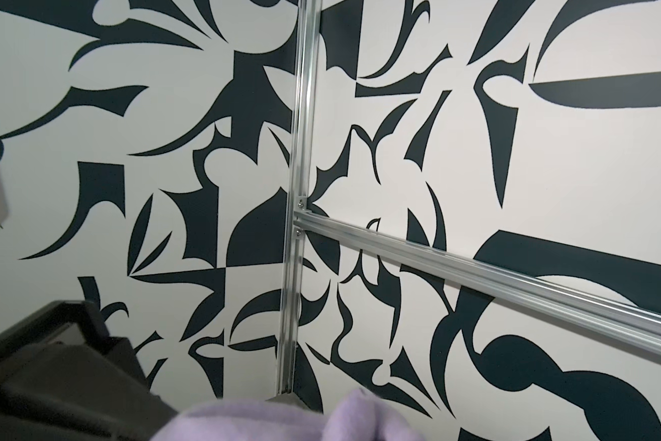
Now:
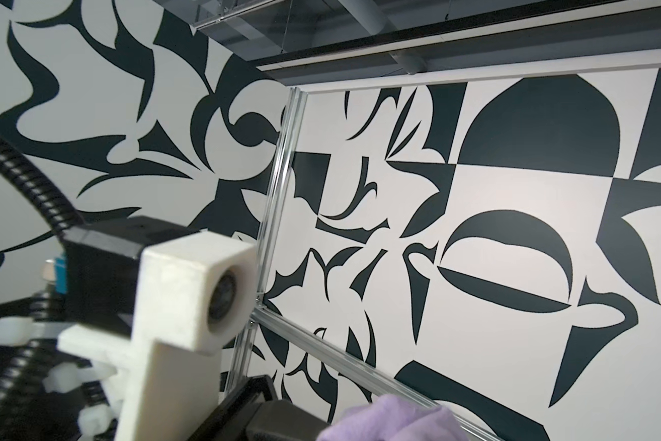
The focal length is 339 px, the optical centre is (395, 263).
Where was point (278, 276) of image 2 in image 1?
[320, 172]
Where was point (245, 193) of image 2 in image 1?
[269, 71]
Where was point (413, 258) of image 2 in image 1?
[490, 85]
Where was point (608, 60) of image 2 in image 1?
out of view
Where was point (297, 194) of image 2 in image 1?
[329, 65]
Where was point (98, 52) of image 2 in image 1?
out of view
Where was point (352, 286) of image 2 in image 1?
[408, 155]
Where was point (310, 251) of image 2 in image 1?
[352, 129]
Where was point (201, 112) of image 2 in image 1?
out of view
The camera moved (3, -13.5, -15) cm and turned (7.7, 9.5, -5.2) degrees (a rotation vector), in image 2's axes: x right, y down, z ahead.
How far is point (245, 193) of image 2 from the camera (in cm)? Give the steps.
Match in image 1: (269, 71)
Lens distortion: small, but non-square pixels can throw off triangulation
Estimated depth ≈ 82.9 cm
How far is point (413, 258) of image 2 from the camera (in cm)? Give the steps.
Match in image 1: (490, 85)
Lens distortion: small, but non-square pixels can throw off triangulation
Estimated depth ≈ 62.7 cm
